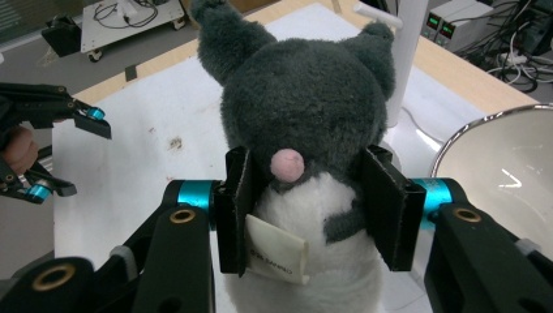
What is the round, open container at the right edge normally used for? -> It is a bowl, normally used for holding food or other items.
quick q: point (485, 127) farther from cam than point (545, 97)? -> Nope
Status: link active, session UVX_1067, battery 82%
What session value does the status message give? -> UVX_1067
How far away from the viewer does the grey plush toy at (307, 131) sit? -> Approximately 3.3 inches
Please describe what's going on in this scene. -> A grey and white plush toy is held between two black gripper jaws above a white-covered table. A bowl sits on the right, and another black gripper reaches in from the left. Cables and some equipment can be seen in the background.
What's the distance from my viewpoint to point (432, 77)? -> Approximately 14.6 inches
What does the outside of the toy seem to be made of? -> Soft, fuzzy plush fabric
